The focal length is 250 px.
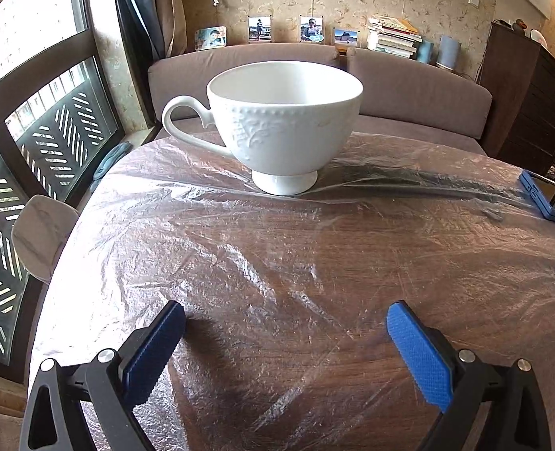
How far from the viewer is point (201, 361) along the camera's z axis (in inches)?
3.81

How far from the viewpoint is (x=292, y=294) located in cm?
11.8

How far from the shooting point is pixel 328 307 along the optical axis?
0.112m

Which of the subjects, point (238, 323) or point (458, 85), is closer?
point (238, 323)

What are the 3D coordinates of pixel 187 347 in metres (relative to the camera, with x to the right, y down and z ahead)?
(-0.044, 0.058, 0.101)

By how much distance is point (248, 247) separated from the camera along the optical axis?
0.443ft

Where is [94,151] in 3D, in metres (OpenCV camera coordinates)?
(-0.987, -0.411, 1.000)

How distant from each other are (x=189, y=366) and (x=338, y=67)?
1251mm

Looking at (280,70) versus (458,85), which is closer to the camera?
(280,70)

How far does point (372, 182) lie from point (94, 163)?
1.313m

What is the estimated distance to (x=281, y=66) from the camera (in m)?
0.143

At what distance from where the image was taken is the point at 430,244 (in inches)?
5.22

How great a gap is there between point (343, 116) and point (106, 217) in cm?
17.5

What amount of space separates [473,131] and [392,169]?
5.080ft

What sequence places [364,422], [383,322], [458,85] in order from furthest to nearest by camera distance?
[458,85] > [383,322] > [364,422]

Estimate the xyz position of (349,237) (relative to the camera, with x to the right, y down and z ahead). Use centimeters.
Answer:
(4.2, 0.7, 13.8)

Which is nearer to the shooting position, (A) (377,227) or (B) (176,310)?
(B) (176,310)

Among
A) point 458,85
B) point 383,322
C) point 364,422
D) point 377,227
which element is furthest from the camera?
point 458,85

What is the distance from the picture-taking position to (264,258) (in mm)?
131

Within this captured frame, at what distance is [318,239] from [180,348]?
0.310 feet

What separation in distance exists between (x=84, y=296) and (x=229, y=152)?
133mm

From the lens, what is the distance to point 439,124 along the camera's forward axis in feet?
3.607

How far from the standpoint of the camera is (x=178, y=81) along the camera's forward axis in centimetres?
100.1
